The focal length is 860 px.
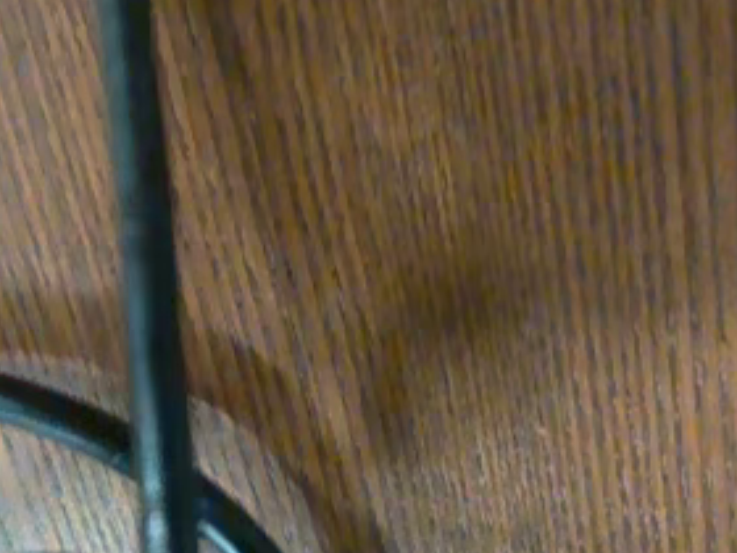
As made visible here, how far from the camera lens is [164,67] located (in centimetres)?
9.3

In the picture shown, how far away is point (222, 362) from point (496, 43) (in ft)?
0.156

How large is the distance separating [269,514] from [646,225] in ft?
0.187

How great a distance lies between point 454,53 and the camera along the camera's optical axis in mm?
96

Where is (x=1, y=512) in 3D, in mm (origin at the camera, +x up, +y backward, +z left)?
(-31, -106, 48)

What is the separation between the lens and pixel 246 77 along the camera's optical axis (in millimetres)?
94

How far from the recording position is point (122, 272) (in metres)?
0.096

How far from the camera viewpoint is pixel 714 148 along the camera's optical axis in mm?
102

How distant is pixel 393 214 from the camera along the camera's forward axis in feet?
0.329

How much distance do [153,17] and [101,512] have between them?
0.062m

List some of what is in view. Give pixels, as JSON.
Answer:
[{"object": "straight cable", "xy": [130, 138]}]

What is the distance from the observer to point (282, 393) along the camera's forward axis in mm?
105

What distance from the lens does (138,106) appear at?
0.092 m

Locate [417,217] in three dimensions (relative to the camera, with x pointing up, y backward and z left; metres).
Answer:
(0.007, -0.101, -0.005)

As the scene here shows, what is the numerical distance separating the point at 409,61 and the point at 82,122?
37mm
